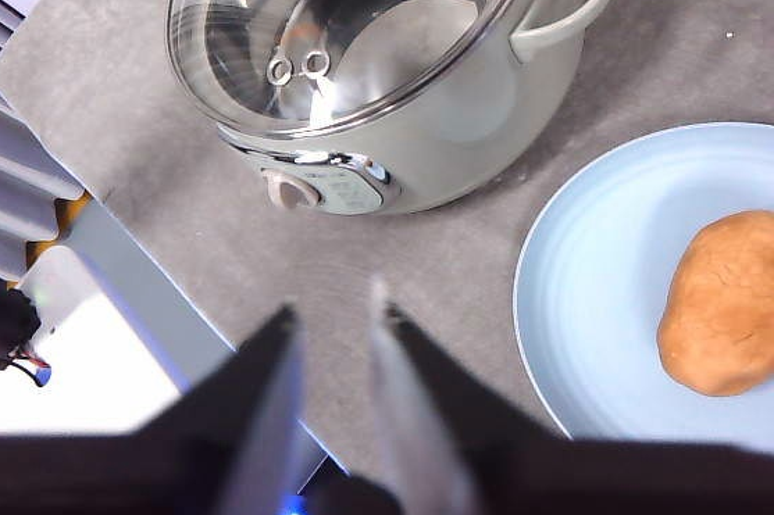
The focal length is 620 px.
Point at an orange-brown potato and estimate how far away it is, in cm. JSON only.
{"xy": [716, 326], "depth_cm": 27.8}
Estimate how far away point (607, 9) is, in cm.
42.5
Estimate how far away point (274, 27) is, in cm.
46.6
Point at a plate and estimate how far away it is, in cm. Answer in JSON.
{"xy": [605, 245], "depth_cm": 36.4}
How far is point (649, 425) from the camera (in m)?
0.322
